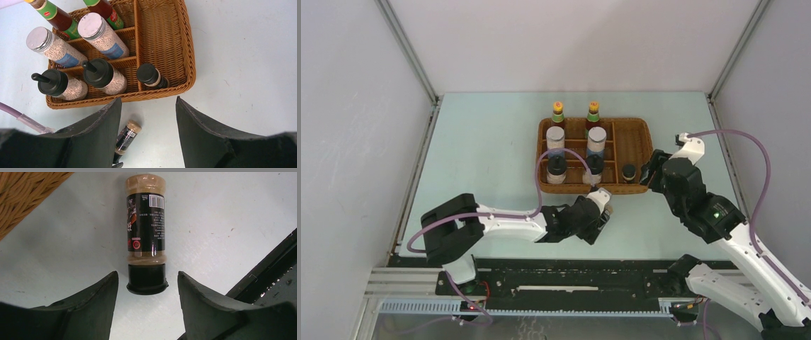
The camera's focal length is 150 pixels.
need to line the fingers up with the brown wicker divided tray @ (24, 196), which way, left or right? Use a full sentence. From the hand's current position, the brown wicker divided tray @ (24, 196) is to the left.
Given the gripper's current pointing direction, how far ahead of the fingertips is the brown wicker divided tray @ (24, 196) in centimeters? Use a full sentence. The forward distance from the fingertips along the tool axis to the brown wicker divided tray @ (24, 196) is 4.1 centimeters.
